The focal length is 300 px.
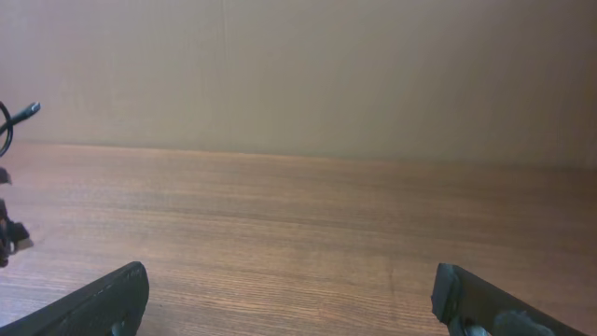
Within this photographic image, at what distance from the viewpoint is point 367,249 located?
38.0cm

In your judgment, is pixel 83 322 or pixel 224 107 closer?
pixel 83 322

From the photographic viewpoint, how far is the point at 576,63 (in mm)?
527

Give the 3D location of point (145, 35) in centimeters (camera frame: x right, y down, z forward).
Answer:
(-29.0, -25.8, 58.4)

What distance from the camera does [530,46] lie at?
52.3 cm

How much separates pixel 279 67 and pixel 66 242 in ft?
1.443

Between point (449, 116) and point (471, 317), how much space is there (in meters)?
0.588

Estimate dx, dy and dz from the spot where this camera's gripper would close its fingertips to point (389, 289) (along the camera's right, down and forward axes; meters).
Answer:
(0.101, 0.097, 0.229)

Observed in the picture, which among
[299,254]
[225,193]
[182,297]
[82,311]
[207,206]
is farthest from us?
[225,193]

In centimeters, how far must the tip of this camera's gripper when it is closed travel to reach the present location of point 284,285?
25.3

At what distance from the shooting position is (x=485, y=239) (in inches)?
15.65

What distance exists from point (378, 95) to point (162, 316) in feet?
1.649

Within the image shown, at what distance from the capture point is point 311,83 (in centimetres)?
59.1

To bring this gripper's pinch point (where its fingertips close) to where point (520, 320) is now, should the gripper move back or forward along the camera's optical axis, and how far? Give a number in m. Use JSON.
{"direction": "back", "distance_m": 0.032}

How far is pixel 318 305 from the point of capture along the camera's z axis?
30.5cm

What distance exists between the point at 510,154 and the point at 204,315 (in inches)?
24.98

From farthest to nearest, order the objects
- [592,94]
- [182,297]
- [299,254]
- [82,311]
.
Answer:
[592,94] → [299,254] → [182,297] → [82,311]

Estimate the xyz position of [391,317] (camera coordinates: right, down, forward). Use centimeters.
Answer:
(9.4, 14.7, 29.3)

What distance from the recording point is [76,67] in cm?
62.6

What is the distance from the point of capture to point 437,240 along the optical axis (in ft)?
1.303

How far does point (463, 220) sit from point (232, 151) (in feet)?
1.513

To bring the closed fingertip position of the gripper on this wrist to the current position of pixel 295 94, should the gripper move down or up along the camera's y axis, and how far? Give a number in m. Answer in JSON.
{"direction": "up", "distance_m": 0.180}

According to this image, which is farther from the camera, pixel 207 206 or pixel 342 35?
pixel 342 35

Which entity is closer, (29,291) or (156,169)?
(29,291)

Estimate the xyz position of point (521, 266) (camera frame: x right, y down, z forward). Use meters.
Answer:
(0.268, 0.117, 0.354)

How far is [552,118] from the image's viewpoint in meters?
0.569

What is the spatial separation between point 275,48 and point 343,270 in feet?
1.375
